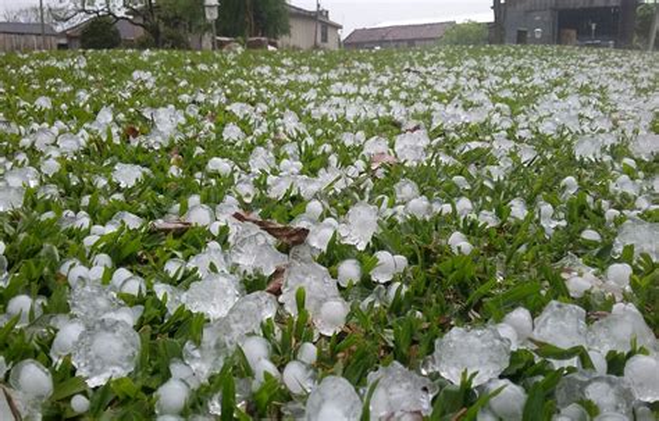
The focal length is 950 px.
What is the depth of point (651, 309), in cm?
92.4
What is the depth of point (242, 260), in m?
0.934
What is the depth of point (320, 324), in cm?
91.9
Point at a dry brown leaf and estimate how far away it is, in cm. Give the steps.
Position in the image: (277, 229)
Edge pixels: (234, 214), (305, 239)
Size in pixels = sqrt((305 - 234)^2 + (239 - 214)^2) = 75 px
Real size: about 7.5 cm
Depth = focal length * real size / size in pixels = 950 * 7.5 / 75 = 95.0 cm
